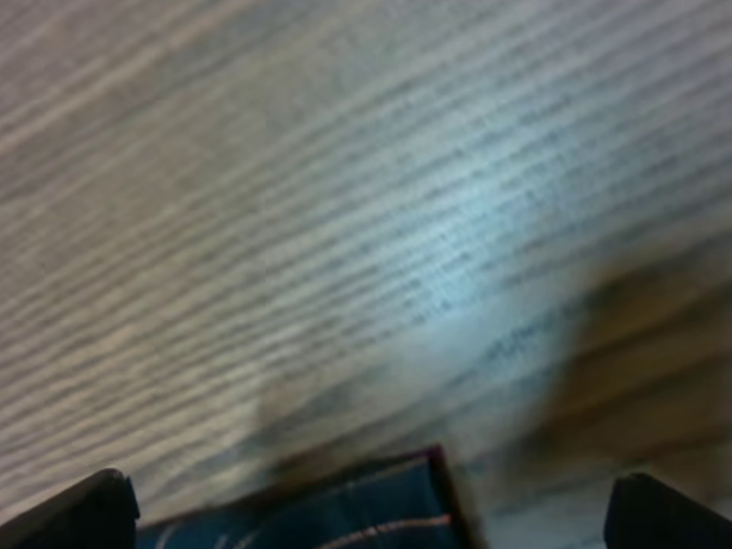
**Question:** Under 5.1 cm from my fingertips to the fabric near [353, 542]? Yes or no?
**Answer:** yes

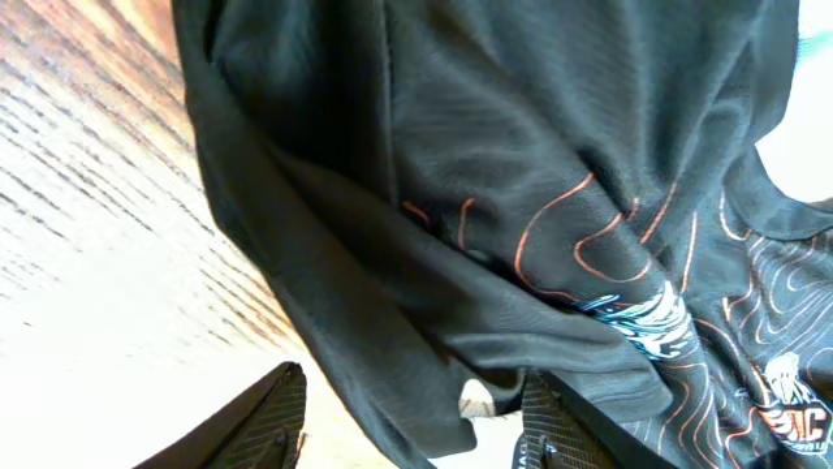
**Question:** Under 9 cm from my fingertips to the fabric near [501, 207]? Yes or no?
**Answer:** yes

